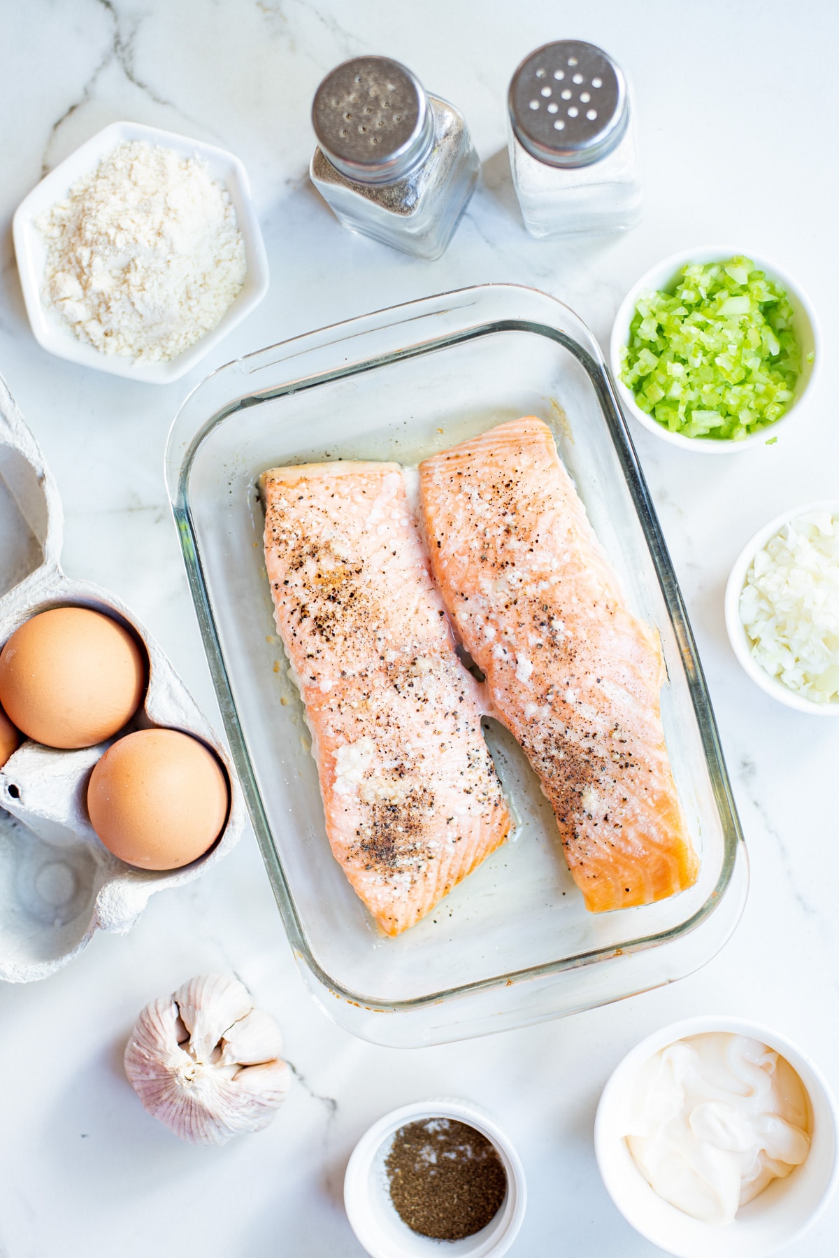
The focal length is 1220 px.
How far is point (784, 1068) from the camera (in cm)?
39.9
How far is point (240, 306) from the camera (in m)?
0.407
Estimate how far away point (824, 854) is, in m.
0.415
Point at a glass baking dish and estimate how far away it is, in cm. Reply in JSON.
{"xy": [525, 882], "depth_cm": 41.7}
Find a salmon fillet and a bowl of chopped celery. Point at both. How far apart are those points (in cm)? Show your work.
Salmon fillet: pixel (560, 658), depth ~ 38.8 cm
Bowl of chopped celery: pixel (713, 348), depth ~ 38.6 cm
Difference across the image ~ 10.9 cm
Depth difference = 38.8 - 38.6 = 0.2 cm
Distance = sqrt(difference across the image**2 + depth difference**2) = sqrt(10.9**2 + 0.2**2) = 10.9 cm
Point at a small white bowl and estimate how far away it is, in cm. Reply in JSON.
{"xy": [38, 250], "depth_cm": 41.7}
